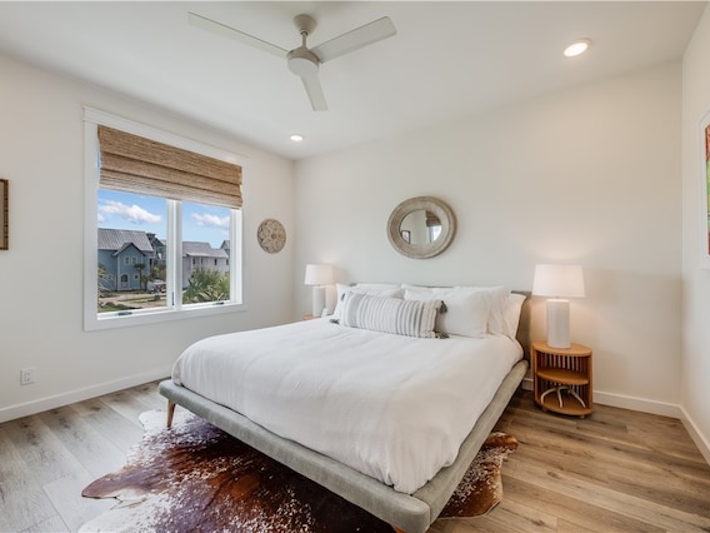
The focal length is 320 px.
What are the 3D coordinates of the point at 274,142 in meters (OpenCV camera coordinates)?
(-1.00, -1.56, 4.12)

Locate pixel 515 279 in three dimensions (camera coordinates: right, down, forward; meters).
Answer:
(1.54, 0.12, 3.00)

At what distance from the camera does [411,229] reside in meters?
3.66

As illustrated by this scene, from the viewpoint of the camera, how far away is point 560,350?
2476 millimetres

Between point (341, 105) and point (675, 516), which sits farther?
point (341, 105)

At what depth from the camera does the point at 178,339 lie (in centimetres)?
359

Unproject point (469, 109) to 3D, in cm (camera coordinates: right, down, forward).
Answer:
(114, -156, 316)

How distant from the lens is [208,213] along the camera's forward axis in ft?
12.9

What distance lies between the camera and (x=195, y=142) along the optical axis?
3660 mm

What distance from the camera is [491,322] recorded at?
2.72 meters

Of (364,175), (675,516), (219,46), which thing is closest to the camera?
(675,516)

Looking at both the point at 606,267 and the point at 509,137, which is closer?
the point at 606,267

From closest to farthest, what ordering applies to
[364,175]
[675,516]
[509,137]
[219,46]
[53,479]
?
[675,516]
[53,479]
[219,46]
[509,137]
[364,175]

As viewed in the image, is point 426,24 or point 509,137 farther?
point 509,137

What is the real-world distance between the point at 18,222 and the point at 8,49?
4.06ft

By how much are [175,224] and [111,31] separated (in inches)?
69.8

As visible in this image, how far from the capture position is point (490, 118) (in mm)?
3156

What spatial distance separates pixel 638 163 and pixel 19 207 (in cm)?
483

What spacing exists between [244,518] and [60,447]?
1.52 m

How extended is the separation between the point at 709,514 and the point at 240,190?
4606 millimetres

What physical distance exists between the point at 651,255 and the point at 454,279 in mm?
1606

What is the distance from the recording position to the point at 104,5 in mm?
2021

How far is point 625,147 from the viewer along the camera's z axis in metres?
2.51
